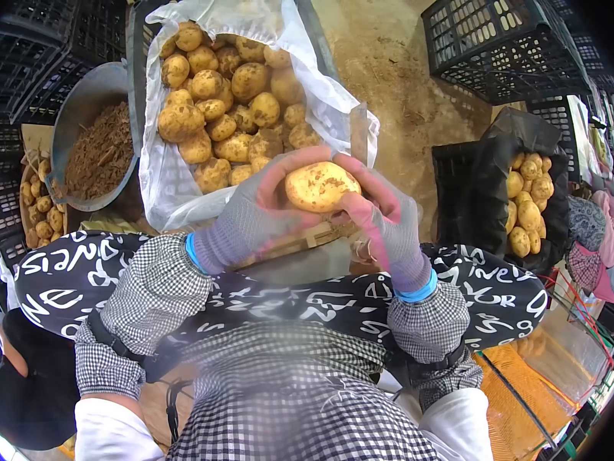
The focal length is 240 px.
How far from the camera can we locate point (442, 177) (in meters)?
0.633

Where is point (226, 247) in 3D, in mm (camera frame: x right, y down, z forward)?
(-78, 16, 220)

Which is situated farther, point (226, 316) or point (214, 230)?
point (226, 316)

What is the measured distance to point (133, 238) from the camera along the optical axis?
324 mm

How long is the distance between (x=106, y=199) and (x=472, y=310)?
78.4cm

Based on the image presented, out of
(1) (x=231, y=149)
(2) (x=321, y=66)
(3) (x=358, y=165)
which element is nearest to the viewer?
(3) (x=358, y=165)

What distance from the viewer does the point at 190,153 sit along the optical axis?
1.391 feet

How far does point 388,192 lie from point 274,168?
0.113 m

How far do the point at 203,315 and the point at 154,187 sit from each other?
8.49 inches

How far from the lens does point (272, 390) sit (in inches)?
8.29

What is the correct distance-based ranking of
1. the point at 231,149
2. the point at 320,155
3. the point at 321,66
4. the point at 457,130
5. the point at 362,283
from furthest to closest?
the point at 457,130, the point at 231,149, the point at 362,283, the point at 321,66, the point at 320,155

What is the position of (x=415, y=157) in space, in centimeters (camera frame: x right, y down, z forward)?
(32.8, -22.0, 63.7)

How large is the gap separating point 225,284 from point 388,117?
608mm

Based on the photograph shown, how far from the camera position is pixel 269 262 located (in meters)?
0.464

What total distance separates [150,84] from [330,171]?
37.6 centimetres

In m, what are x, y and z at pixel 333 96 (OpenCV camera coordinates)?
(0.040, -0.190, 0.297)

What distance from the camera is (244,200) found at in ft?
0.712

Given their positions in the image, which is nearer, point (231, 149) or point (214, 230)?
point (214, 230)

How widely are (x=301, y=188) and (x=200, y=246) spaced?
11.3 centimetres

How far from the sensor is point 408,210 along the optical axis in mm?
224

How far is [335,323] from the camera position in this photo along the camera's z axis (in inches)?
13.26

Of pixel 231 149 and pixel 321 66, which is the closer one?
pixel 321 66

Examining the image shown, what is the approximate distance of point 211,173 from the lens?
492mm
